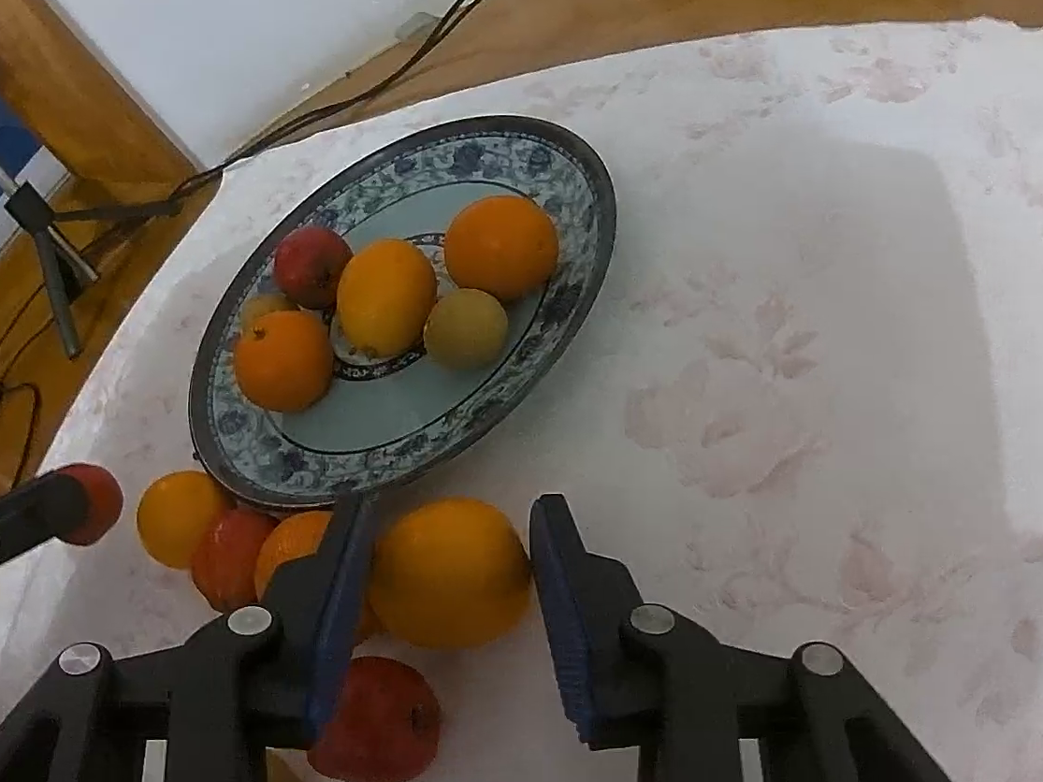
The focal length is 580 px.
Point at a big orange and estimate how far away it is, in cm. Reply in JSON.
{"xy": [284, 357], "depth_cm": 17.6}
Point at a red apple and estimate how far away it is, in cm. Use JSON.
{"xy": [378, 738], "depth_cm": 9.8}
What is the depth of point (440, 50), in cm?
37.8
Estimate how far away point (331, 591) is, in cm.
8.8
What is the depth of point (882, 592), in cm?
8.7
